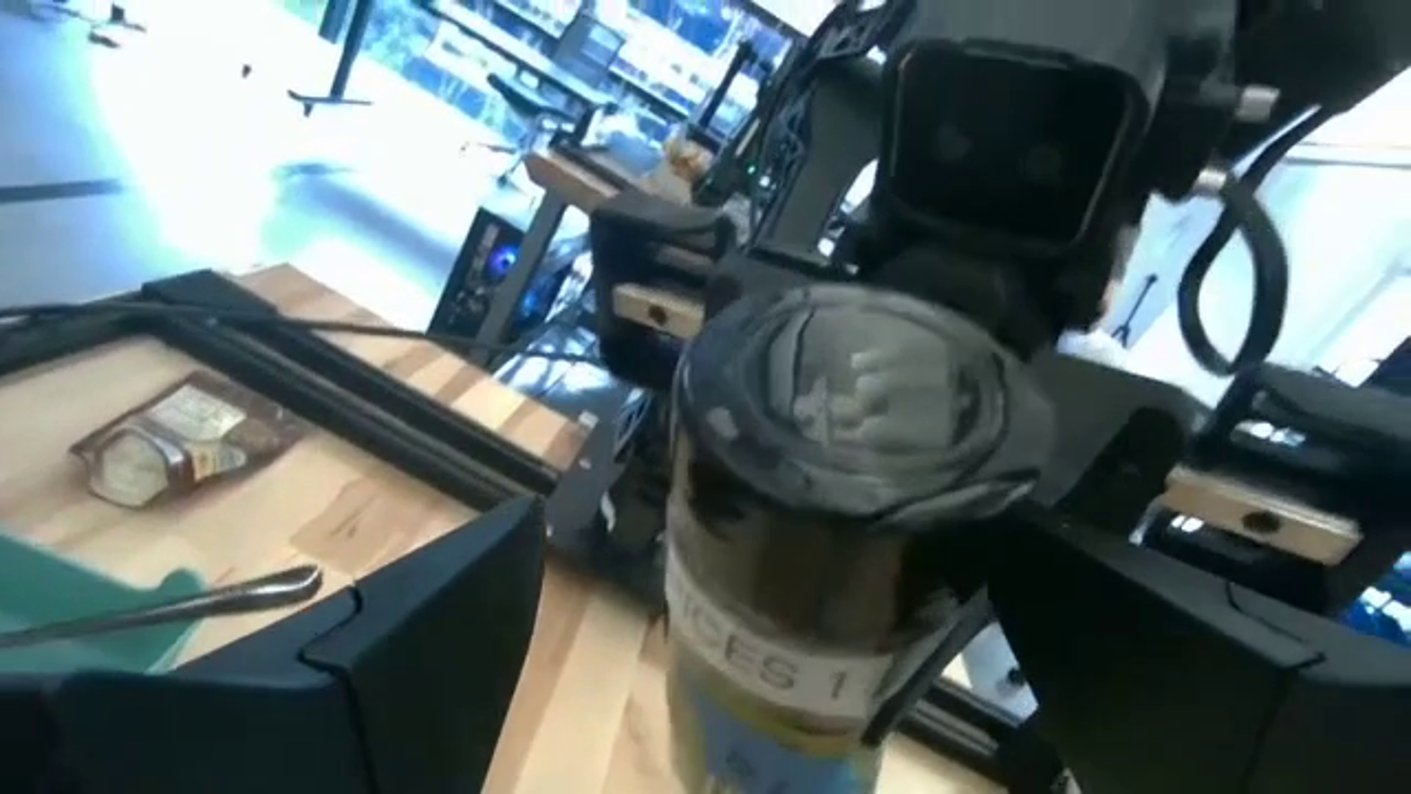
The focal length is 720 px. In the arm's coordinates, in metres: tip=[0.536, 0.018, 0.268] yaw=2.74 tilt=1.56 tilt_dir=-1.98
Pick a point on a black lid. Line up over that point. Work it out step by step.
Black lid: pixel (860, 404)
Where the gripper would land: (776, 528)
Offset right in the image ≈ -0.006 m (measured in the arm's xy plane; from this camera angle, the point appears right of the landing spot)
Offset up in the image ≈ -0.017 m (measured in the arm's xy plane; from this camera angle, the point appears above the landing spot)
Image right, in the arm's axes = (cos(yaw), sin(yaw)) = (cos(2.74), sin(2.74)) = (-0.920, 0.391)
Image up, in the arm's axes = (-sin(yaw), cos(yaw)) = (-0.391, -0.920)
Move = offset right * image right + offset up * image up = -0.006 * (-0.920, 0.391) + (-0.017) * (-0.391, -0.920) = (0.012, 0.013) m
Target = tip + move = (0.536, 0.018) + (0.012, 0.013) = (0.548, 0.031) m
Length of the move = sqrt(0.012^2 + 0.013^2) = 0.018 m
Lined up before the move (within 0.02 m)? 0.018 < 0.02, so yes
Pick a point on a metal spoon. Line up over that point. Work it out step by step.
Metal spoon: pixel (287, 587)
Where the gripper would land: (776, 528)
Offset right in the image ≈ -0.104 m
Offset up in the image ≈ 0.143 m (measured in the arm's xy plane; from this camera angle, the point appears below the landing spot)
Image right, in the arm's axes = (cos(yaw), sin(yaw)) = (cos(2.74), sin(2.74)) = (-0.920, 0.391)
Image up, in the arm's axes = (-sin(yaw), cos(yaw)) = (-0.391, -0.920)
Move = offset right * image right + offset up * image up = -0.104 * (-0.920, 0.391) + 0.143 * (-0.391, -0.920) = (0.040, -0.172) m
Target = tip + move = (0.536, 0.018) + (0.040, -0.172) = (0.576, -0.154) m
Length of the move = sqrt(0.040^2 + (-0.172)^2) = 0.177 m
Lined up before the move (within 0.02 m)? 0.177 >= 0.02, so no
